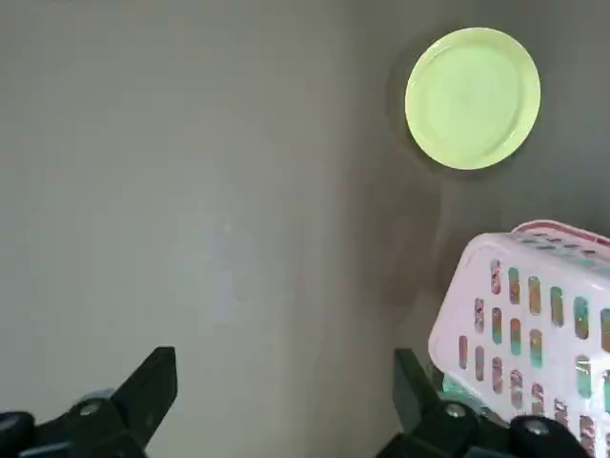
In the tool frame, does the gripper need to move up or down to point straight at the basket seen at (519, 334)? Down
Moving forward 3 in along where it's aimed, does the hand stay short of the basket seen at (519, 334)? Yes
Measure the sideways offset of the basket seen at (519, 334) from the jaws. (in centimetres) Right: 18.6 cm
